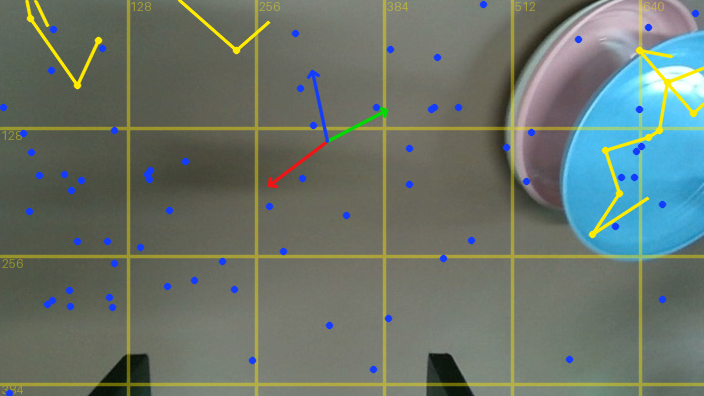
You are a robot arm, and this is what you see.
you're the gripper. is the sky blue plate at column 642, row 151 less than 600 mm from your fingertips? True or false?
True
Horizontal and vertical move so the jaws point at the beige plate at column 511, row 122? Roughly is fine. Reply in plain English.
Lining up the fingers on the beige plate at column 511, row 122 means moving them 176 mm right and 96 mm up.
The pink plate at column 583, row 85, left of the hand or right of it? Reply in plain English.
With respect to the fingers, the pink plate at column 583, row 85 is located on the right.
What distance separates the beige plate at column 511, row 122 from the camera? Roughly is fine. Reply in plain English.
The image puts the beige plate at column 511, row 122 at a depth of 404 mm.
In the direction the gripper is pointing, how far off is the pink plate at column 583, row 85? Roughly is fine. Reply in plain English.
Looking down the gripper's axis, the fingertips are behind the pink plate at column 583, row 85 by 247 mm.
